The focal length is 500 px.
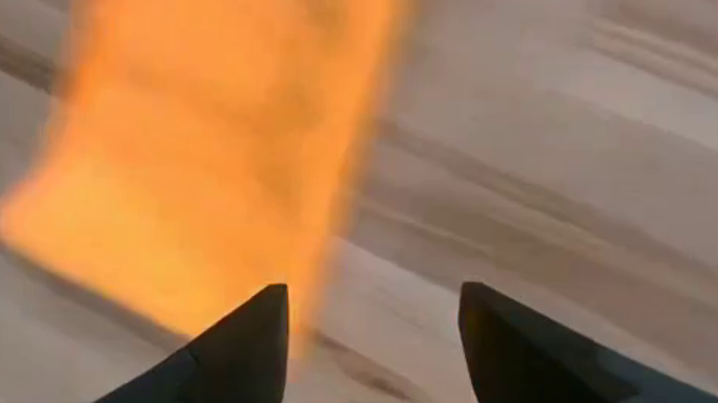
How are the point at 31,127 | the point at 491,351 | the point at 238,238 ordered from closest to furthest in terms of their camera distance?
the point at 491,351 → the point at 238,238 → the point at 31,127

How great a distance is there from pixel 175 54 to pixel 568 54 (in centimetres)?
16.1

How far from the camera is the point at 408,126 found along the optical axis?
0.678ft

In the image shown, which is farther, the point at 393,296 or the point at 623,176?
the point at 393,296

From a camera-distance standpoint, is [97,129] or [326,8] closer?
[326,8]

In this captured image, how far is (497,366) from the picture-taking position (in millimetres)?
86

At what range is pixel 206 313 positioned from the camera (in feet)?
0.776

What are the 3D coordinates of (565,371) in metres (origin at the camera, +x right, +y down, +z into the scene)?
(0.027, 0.023, 0.067)

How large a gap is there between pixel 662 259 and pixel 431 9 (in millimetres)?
128

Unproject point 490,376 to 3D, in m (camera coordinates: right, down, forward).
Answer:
(0.023, 0.031, 0.089)

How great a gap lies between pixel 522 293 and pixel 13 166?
0.270m

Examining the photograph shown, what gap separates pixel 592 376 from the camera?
0.065m

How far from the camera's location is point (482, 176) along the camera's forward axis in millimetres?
200

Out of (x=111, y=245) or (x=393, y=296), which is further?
(x=111, y=245)

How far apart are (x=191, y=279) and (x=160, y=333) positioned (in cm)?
3.5

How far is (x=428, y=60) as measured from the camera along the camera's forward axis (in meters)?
0.203

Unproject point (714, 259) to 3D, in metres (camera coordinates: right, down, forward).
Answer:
(0.126, 0.021, 0.181)

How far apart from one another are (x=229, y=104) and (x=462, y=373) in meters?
0.152

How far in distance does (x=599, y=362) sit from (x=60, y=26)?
0.931 ft

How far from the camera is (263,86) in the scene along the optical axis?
21.2 cm

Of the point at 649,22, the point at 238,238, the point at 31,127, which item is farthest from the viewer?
the point at 31,127

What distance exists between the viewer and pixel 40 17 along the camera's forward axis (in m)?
0.254

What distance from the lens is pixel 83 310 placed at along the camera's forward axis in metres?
0.257
